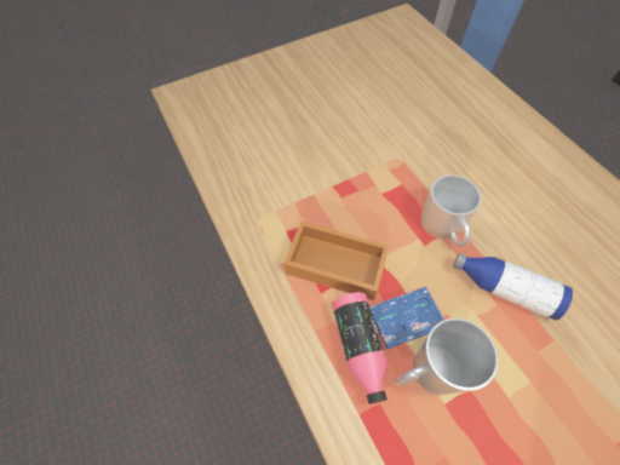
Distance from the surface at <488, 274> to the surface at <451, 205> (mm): 181
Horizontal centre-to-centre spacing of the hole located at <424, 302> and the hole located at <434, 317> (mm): 31
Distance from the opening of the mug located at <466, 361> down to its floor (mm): 123
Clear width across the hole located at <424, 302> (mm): 20
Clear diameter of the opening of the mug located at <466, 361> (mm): 91
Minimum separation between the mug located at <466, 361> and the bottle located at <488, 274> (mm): 122
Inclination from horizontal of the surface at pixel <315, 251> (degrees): 0
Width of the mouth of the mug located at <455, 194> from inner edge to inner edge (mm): 84
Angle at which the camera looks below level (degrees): 60
